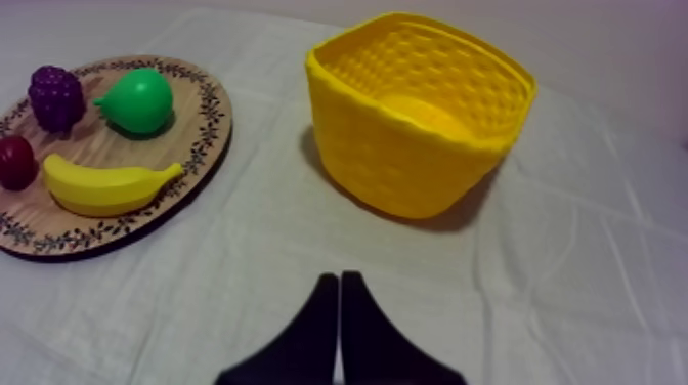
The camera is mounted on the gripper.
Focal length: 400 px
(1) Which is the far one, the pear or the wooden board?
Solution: pear
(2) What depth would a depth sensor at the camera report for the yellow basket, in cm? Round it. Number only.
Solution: 46
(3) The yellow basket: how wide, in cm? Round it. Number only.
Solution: 16
